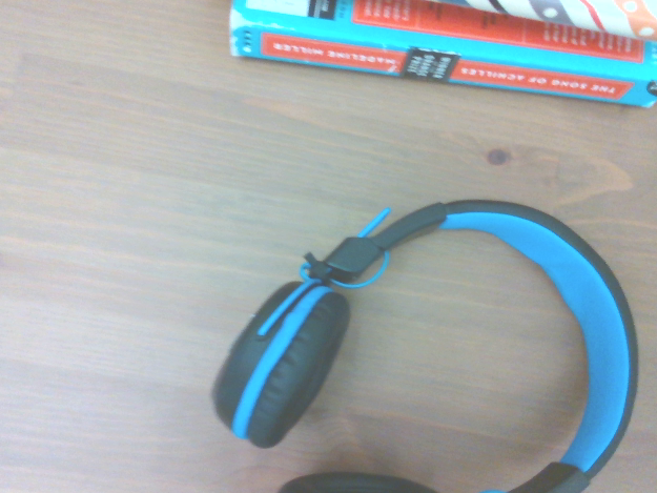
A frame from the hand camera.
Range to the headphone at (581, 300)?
12.0 in
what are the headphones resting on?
a wooden surface
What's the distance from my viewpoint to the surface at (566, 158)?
12.8 in
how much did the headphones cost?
can't tell from the photo
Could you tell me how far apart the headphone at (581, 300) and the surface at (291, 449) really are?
6.0 in
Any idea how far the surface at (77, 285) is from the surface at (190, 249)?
2.1 in
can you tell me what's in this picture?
a pair of black and blue headphones lies on a wooden surface, with a blue and red book partly in view at the top.
